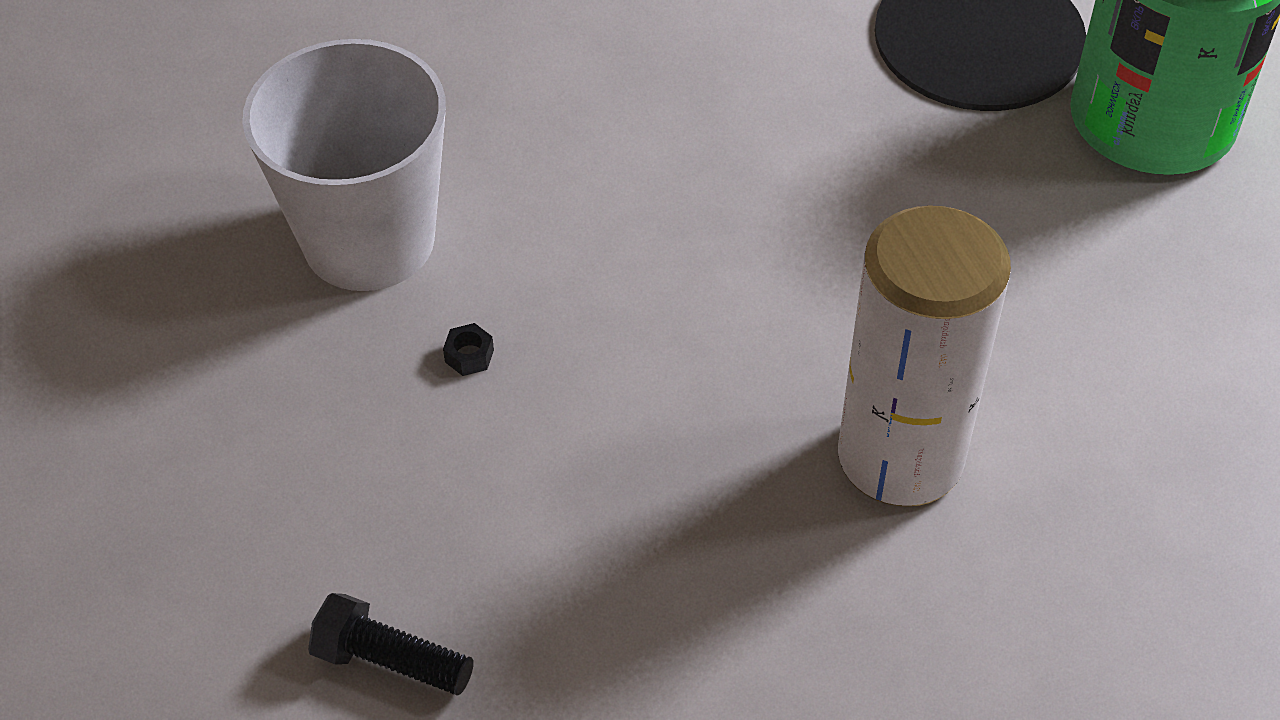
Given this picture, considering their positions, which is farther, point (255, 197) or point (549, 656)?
point (255, 197)

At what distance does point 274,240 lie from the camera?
33.88 inches

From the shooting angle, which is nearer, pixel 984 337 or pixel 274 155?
pixel 984 337

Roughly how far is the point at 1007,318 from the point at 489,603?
26.5 cm

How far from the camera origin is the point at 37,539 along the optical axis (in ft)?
2.510

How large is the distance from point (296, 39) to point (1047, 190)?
1.241 feet

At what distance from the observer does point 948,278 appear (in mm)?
672

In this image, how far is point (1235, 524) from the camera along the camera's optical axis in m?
0.765

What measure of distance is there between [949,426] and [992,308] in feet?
0.222

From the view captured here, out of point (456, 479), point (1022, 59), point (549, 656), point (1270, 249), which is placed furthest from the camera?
point (1022, 59)

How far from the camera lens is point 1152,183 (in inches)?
34.56

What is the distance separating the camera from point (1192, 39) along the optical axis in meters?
0.806

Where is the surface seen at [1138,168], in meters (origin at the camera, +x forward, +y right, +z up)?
(0.874, 0.233, 0.090)

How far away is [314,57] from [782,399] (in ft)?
0.829

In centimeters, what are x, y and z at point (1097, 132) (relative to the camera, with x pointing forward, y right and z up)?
(87.5, 21.4, 10.7)

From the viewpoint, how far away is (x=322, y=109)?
83.5 centimetres

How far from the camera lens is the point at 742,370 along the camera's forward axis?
0.814 meters
